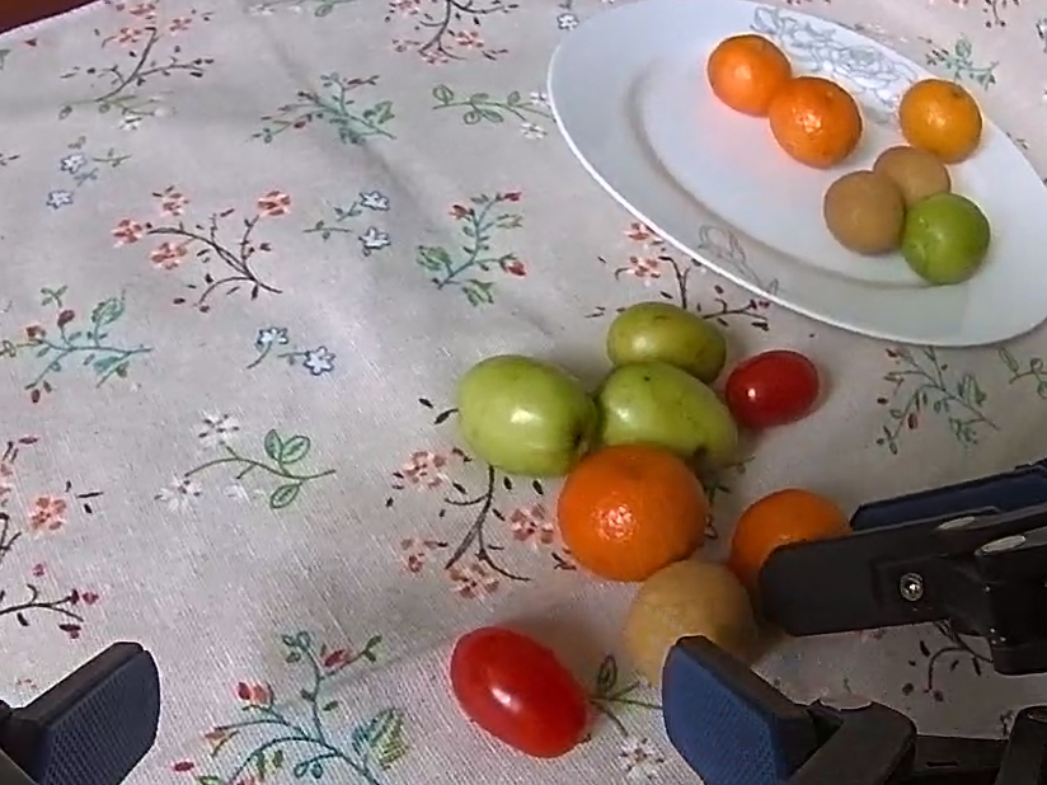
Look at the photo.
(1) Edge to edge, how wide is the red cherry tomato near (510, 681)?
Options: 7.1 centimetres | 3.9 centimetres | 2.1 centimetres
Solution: 2.1 centimetres
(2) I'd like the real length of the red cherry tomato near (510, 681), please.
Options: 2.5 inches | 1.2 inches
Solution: 1.2 inches
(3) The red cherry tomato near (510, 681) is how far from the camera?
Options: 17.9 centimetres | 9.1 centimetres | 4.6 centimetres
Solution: 17.9 centimetres
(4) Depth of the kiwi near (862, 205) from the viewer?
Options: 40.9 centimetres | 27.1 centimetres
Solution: 27.1 centimetres
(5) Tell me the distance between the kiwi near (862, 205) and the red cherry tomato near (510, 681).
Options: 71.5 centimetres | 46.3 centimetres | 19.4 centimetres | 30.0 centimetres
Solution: 19.4 centimetres
